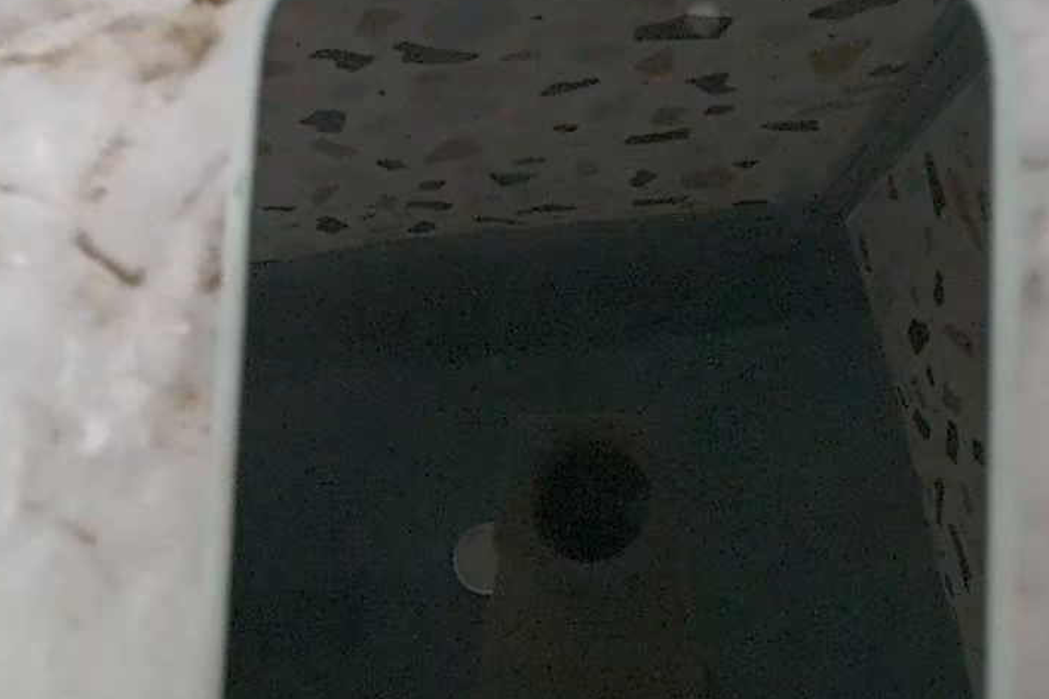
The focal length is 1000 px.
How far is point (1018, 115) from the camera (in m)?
0.105
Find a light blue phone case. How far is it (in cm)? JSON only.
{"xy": [233, 475], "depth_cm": 9.5}
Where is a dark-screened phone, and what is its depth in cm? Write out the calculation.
Location: (601, 505)
Edge pixels: (228, 626), (985, 628)
Apparent size = √((985 - 228)² + (628 - 626)²) = 757 px
Real size ≈ 7.1 cm
Depth = focal length · real size / apparent size = 1000 · 7.1 / 757 = 9.4 cm
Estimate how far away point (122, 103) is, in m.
0.107
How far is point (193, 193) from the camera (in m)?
0.106
